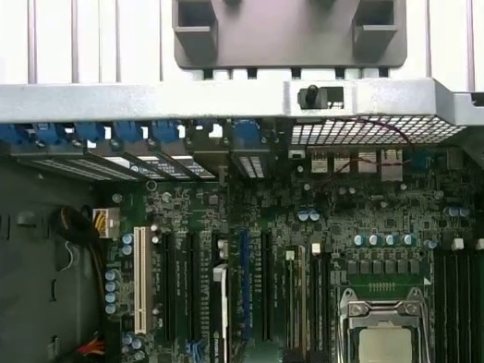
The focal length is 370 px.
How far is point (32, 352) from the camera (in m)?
0.23
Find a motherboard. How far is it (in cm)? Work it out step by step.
Location: (336, 261)
Opposite edges: (106, 294), (471, 277)
Apparent size = √((471 - 106)² + (294 - 277)²) = 365 px
True size ≈ 30.2 cm
Distance from the camera = focal length × true size / apparent size = 370 × 30.2 / 365 = 30.6 cm
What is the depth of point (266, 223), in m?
0.31
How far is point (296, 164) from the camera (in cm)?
30.5
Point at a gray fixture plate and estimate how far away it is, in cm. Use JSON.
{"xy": [265, 32], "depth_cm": 32.4}
